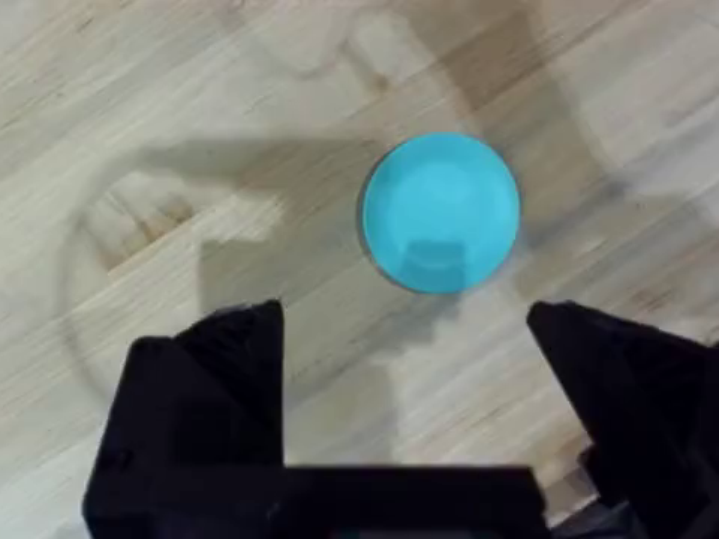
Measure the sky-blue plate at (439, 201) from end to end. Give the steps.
Physical span: about 11.6 cm
Opposite edges: (360, 213), (519, 213)
Apparent span = 519 - 360 = 159 px
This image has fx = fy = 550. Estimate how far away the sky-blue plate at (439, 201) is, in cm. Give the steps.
Depth = focal length * physical span / apparent span = 550 * 11.6 / 159 = 40.1 cm
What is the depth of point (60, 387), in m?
0.393
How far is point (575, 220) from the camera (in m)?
0.409
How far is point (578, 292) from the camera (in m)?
0.415
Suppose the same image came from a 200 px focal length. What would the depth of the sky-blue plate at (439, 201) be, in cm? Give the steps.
Depth = focal length * physical span / apparent span = 200 * 11.6 / 159 = 14.6 cm
